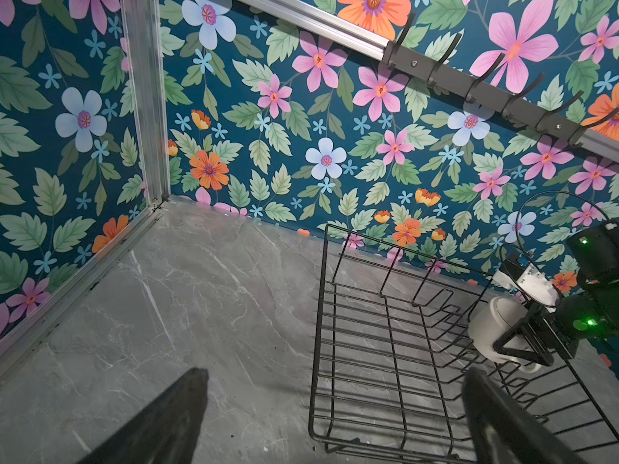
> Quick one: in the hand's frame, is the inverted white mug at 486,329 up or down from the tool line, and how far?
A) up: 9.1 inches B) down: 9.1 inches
B
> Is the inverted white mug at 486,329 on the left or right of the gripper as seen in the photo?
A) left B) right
B
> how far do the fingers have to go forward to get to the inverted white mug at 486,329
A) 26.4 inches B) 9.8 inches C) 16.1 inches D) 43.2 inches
B
